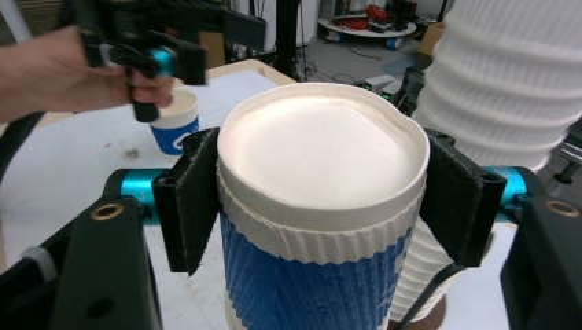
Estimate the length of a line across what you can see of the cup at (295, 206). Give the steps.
Real size ≈ 5.5 cm
Opposite edges: (221, 206), (419, 206)
Size in the image = 419 − 221 = 198 px
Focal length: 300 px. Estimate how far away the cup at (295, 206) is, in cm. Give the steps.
Distance from the camera = focal length × real size / size in the image = 300 × 5.5 / 198 = 8.3 cm
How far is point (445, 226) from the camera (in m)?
0.087
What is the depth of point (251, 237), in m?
0.080
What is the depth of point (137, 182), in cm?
8.2
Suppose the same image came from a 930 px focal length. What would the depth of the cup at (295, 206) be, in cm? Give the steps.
Distance from the camera = focal length × real size / size in the image = 930 × 5.5 / 198 = 25.8 cm
